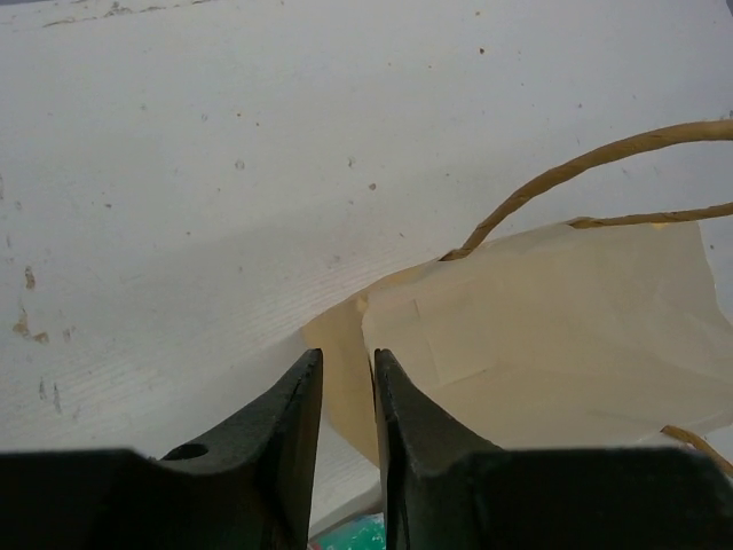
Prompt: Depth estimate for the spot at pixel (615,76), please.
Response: 473 millimeters

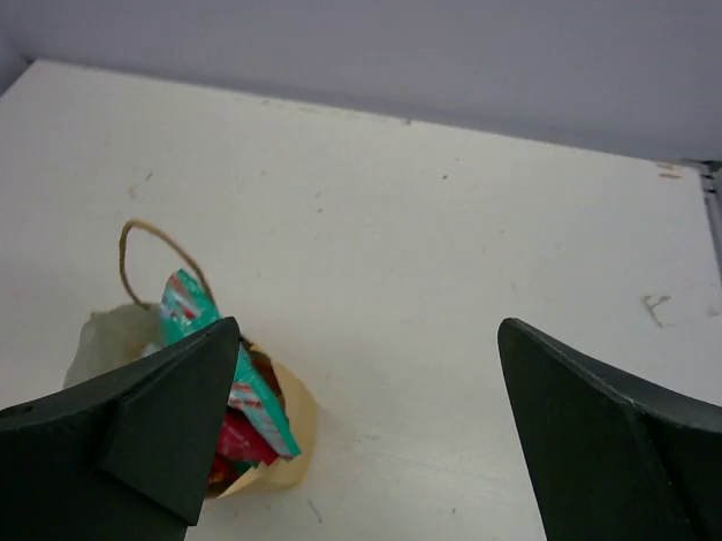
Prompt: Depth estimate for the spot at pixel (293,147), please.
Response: 678 millimeters

